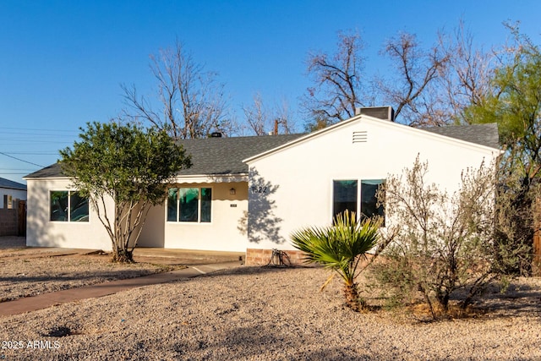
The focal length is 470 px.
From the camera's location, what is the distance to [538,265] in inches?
418

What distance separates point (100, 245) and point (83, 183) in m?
4.49

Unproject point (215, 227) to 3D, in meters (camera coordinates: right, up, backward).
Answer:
(-1.86, -1.62, -15.91)

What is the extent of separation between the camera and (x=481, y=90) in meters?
24.6

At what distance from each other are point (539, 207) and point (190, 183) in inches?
421

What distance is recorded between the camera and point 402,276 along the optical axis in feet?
21.3

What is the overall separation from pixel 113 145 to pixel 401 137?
24.0ft

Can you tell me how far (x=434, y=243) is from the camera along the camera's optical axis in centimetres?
655

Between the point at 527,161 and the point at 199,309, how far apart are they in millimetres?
13941

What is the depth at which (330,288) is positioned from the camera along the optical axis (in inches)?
367

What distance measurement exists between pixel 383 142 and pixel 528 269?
14.4ft

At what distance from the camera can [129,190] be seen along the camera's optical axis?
12.2 meters

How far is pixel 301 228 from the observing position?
1257 cm

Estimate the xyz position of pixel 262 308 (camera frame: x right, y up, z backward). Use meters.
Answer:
(-0.13, -2.05, -7.49)

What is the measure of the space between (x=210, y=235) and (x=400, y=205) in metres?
9.70

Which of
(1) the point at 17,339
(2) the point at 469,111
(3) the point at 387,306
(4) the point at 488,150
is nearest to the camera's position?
(1) the point at 17,339

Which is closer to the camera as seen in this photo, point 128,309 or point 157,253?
point 128,309

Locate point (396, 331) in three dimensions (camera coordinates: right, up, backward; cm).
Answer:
(170, -203, -626)

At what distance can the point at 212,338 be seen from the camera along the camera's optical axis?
575cm

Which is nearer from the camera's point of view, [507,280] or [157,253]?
[507,280]

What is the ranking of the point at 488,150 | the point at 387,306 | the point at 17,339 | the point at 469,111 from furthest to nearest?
the point at 469,111 > the point at 488,150 > the point at 387,306 > the point at 17,339

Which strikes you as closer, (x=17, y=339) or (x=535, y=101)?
(x=17, y=339)

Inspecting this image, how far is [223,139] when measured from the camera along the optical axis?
19.4m
